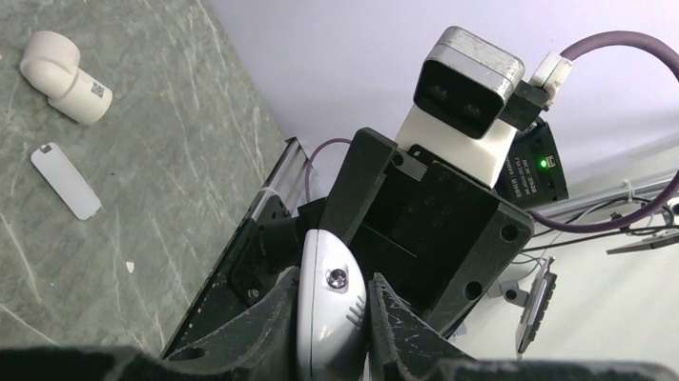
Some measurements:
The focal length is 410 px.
Hey, which is nearer the camera, the remote or the thin white battery cover? -> remote
Can I get the width of the thin white battery cover in cm? Digits only. -> 2.4
What distance is there between the remote at x=331, y=314 and the thin white battery cover at x=66, y=182 in cm? Digits only. -> 31.4
